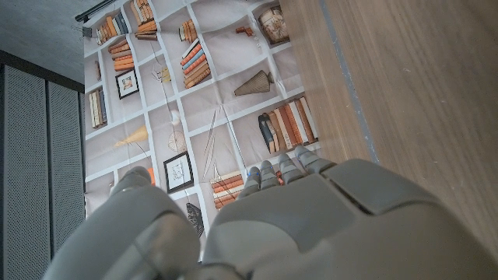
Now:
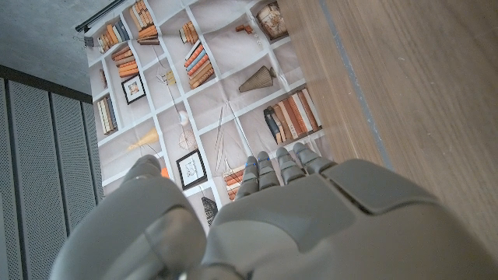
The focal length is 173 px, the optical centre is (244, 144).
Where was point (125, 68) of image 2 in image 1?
[121, 62]
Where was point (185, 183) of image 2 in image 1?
[170, 187]
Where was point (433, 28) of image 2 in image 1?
[448, 33]
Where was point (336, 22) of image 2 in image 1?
[336, 26]
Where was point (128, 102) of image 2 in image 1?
[121, 96]
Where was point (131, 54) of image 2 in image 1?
[128, 48]
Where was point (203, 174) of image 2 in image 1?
[190, 179]
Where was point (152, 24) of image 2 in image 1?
[152, 19]
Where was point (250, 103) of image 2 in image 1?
[244, 107]
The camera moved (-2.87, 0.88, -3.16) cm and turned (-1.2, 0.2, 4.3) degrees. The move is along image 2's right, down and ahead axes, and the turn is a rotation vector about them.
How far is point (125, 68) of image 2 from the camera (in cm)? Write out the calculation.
In image 1: (121, 62)
Lens distortion: small, but non-square pixels can throw off triangulation
Estimated depth ≈ 75.9 cm
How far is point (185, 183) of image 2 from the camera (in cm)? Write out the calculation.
In image 1: (170, 187)
Lens distortion: small
Corrected for the turn = (170, 187) rotated by (1.2, -0.2, -4.3) degrees = (173, 189)
Shift in x = 173 - 185 = -12 px
Pixels from centre = 173 - 244 = -71 px
Depth = (focal length · move right - pixels from centre · move ahead) / shift = (173 · (-2.87) - (-71) · (-3.16)) / (-12) = (-496.51 - 224.36) / (-12) = -720.87 / (-12) = 60.1 cm
